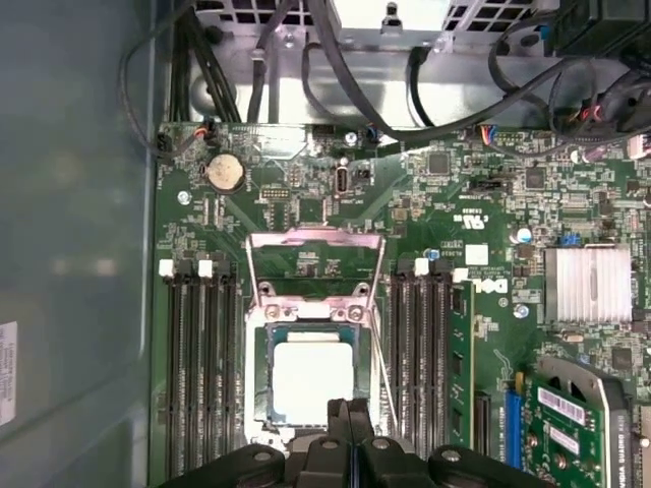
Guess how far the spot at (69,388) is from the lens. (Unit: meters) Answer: Around 0.151 m
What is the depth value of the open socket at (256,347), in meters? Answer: Around 0.226 m
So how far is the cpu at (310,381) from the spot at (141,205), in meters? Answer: Around 0.132 m
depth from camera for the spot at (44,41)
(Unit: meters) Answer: Around 0.127 m
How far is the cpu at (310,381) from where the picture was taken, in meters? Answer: Around 0.219 m
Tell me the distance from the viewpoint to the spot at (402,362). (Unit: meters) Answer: Around 0.228 m
